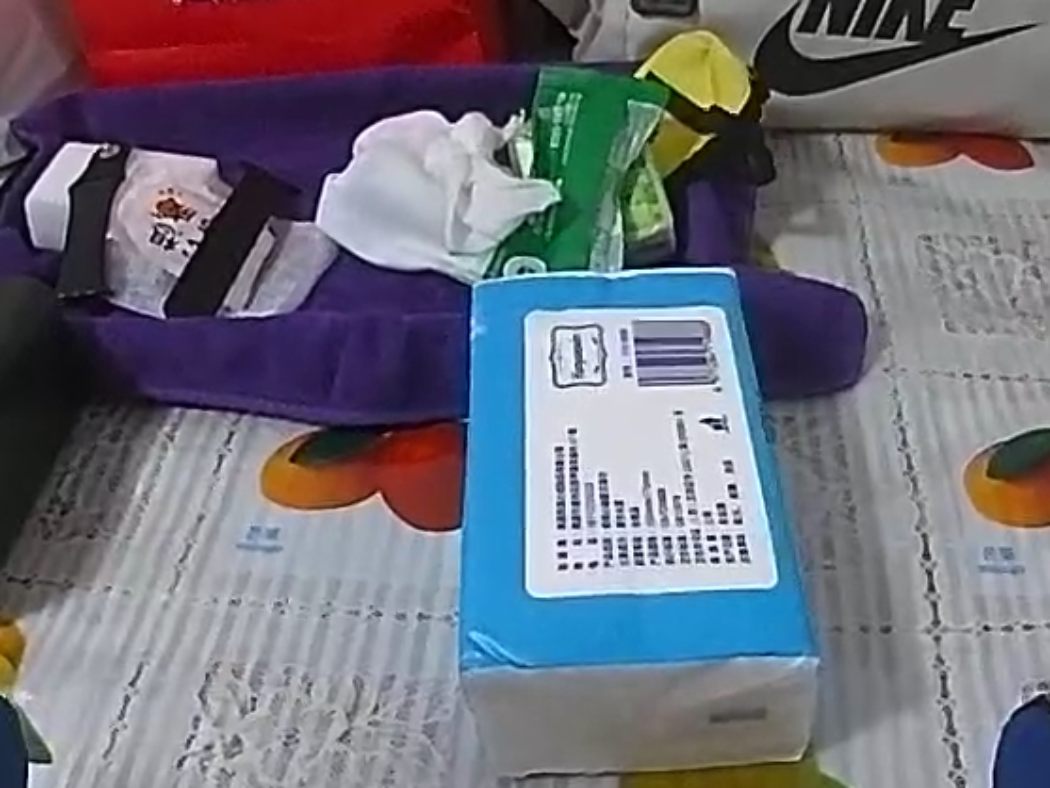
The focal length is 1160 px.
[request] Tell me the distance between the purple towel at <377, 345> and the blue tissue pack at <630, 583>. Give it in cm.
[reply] approx. 15.7 cm
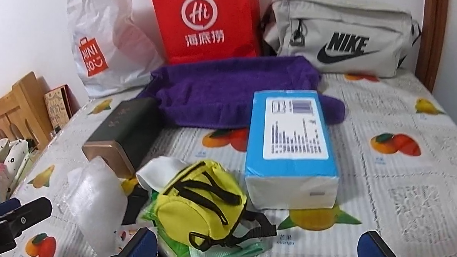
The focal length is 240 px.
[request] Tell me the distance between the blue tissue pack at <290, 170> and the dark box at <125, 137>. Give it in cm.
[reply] approx. 22.4 cm
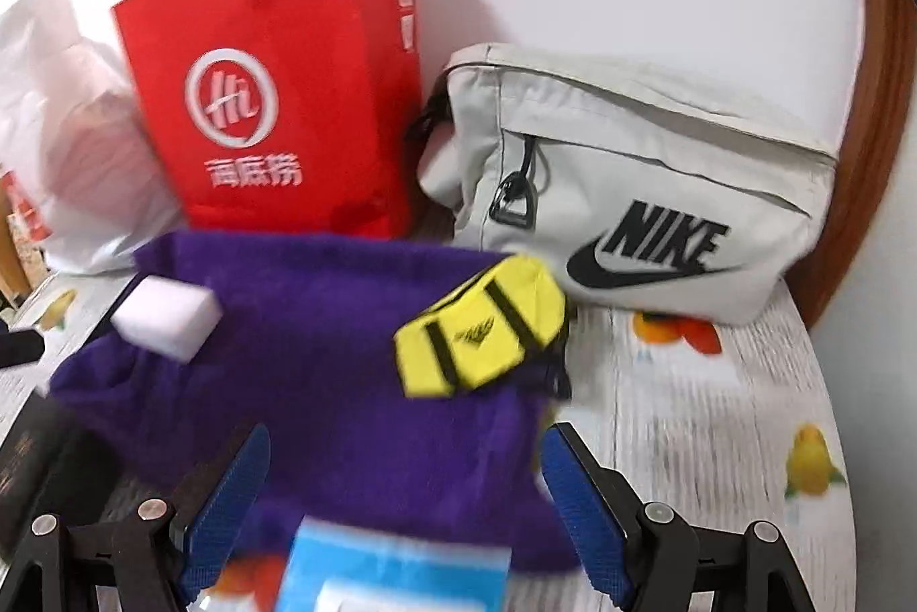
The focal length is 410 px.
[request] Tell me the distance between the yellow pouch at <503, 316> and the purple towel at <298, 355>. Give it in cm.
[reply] approx. 14.5 cm
